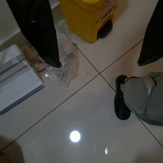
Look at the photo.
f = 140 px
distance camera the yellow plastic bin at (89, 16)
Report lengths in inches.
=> approx. 18.0 inches
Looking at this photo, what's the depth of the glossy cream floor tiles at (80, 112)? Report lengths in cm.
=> approx. 60.7 centimeters
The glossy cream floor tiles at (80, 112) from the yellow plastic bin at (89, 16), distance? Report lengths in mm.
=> approx. 383 millimeters
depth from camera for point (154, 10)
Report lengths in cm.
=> approx. 8.3 centimeters
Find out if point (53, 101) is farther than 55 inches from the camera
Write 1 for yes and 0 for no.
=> 0
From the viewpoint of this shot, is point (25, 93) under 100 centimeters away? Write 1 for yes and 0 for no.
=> 1
